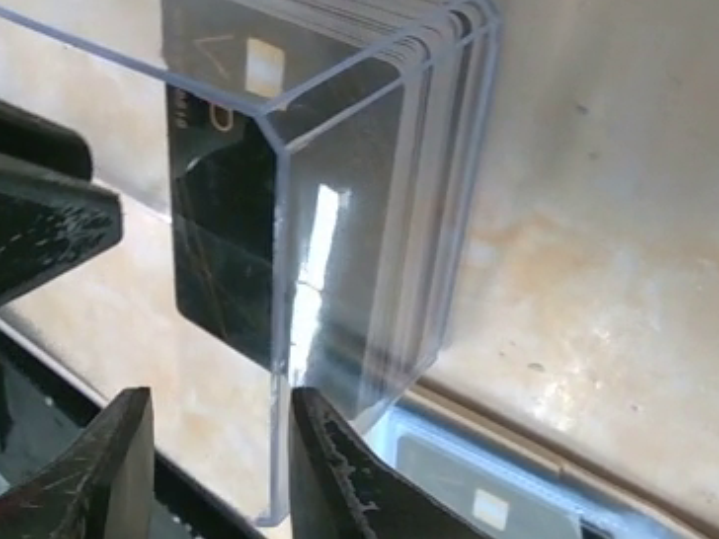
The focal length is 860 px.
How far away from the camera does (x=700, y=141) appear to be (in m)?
0.148

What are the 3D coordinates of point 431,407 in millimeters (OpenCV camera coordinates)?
(17, 34, 213)

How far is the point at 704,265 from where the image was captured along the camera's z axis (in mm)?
158

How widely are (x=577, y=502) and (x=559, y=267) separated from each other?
2.20 inches

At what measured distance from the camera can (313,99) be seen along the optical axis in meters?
0.131

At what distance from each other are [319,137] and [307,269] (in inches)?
1.10

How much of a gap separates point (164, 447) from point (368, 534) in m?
0.261

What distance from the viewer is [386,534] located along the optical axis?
8.5cm

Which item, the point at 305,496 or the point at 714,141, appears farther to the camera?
the point at 714,141

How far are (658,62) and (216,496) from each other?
0.788 feet

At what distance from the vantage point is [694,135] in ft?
0.485

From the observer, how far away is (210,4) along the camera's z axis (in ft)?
0.500

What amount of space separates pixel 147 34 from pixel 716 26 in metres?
0.135

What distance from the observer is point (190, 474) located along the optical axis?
12.84 inches

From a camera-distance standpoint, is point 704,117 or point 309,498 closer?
point 309,498

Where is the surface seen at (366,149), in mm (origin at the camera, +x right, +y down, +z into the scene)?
(1, -20, 142)

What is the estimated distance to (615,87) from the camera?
151 mm

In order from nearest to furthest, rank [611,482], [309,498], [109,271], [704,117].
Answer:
1. [309,498]
2. [704,117]
3. [611,482]
4. [109,271]

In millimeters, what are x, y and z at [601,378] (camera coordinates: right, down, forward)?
(49, 22, 183)

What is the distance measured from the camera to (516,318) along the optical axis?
0.620 feet

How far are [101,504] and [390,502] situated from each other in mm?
31

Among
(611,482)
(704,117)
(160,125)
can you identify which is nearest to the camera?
(704,117)

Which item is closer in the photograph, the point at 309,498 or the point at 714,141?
the point at 309,498
